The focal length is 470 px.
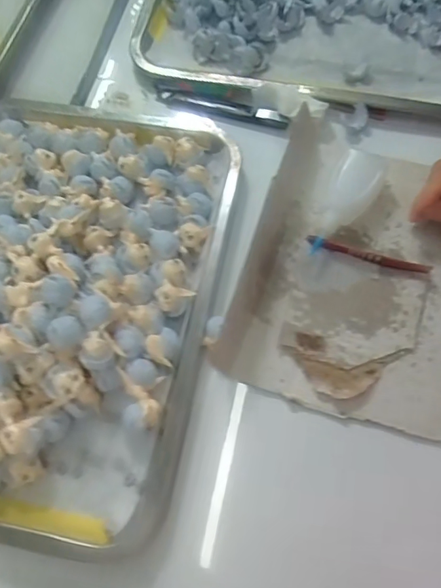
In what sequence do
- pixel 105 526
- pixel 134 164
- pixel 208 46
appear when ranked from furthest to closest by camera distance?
pixel 208 46 → pixel 134 164 → pixel 105 526

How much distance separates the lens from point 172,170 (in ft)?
1.355

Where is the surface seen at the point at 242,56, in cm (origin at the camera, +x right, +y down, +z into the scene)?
(2.1, -22.9, 44.2)

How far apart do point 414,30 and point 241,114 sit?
0.676ft

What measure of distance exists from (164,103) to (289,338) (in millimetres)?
261

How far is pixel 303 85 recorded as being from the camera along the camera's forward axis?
1.403 feet

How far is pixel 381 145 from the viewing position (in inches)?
16.83

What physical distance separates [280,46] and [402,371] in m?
0.338

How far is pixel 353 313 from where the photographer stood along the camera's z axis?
370mm

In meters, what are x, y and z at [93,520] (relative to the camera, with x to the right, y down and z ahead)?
(-0.087, 0.156, 0.336)

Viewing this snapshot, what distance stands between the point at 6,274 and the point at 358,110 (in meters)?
0.336

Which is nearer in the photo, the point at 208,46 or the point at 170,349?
the point at 170,349

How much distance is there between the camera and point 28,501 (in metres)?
0.346

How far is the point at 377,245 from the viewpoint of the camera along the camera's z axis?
1.283 feet

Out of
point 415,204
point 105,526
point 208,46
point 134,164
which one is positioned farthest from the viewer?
point 208,46

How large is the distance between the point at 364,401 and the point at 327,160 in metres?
0.216

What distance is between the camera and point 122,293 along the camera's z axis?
1.199 feet

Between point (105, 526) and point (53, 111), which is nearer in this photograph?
point (105, 526)

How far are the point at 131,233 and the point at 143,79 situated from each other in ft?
0.567

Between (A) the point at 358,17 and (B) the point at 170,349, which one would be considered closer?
(B) the point at 170,349

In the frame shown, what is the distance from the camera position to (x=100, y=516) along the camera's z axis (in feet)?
1.115

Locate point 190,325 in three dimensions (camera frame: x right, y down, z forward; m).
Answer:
(-0.023, 0.024, 0.369)

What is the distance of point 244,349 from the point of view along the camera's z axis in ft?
1.193
